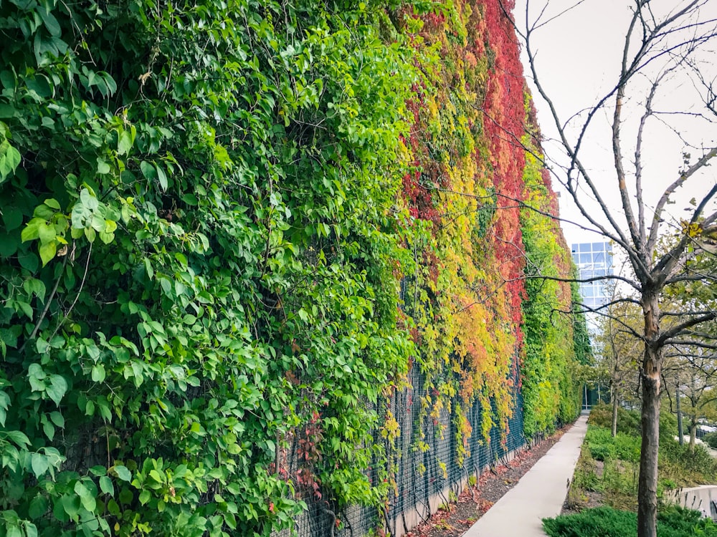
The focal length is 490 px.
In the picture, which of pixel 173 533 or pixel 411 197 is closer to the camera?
pixel 173 533

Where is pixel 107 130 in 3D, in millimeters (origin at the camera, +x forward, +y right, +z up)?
(1754, -905, 497)

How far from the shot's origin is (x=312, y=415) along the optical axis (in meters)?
3.14

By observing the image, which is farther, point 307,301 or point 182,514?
point 307,301

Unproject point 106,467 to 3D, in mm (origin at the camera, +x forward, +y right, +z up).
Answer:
(2049, -1060, -840)

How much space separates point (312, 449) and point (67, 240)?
223 cm

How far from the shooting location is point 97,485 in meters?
2.02

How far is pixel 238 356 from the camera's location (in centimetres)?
236

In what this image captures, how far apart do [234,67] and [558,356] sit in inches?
651

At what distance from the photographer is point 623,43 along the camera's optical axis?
427cm

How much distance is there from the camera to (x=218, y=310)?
97.9 inches

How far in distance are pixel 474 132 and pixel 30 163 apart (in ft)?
22.7

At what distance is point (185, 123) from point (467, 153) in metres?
5.25

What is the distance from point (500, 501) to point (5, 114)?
7348mm

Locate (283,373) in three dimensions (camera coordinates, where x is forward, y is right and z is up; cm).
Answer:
(306, -47, -66)

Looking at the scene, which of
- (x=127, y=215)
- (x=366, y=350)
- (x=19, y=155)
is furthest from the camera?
(x=366, y=350)

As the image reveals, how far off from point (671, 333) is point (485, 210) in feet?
14.2

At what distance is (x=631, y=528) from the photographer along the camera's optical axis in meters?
5.08

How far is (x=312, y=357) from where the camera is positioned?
3.12 meters

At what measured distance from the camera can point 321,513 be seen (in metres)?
3.63

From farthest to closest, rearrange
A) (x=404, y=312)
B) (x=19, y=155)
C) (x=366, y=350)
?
(x=404, y=312) > (x=366, y=350) > (x=19, y=155)

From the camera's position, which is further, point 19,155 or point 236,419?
point 236,419

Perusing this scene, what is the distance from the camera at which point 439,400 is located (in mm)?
5887
